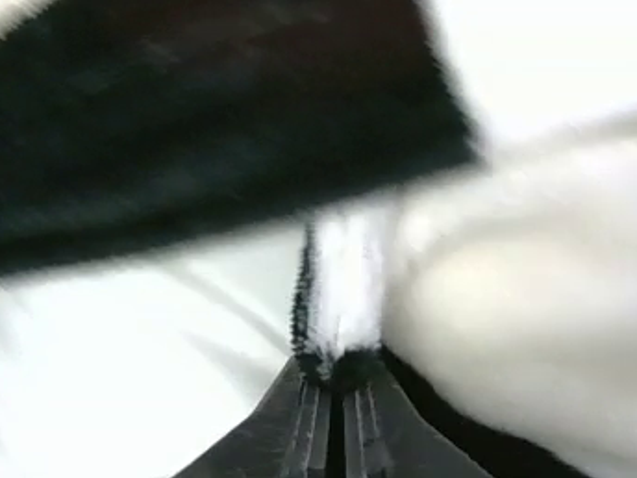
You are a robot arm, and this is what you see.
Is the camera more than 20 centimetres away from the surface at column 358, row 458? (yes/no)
no
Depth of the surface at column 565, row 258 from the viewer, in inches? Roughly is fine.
I'd say 6 inches.
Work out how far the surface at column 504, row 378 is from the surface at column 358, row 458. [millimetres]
I get 81 millimetres.
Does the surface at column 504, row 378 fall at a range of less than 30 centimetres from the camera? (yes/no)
yes
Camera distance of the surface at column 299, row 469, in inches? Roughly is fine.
About 3 inches.
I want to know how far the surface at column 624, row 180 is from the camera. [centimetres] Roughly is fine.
It's about 15 centimetres away.
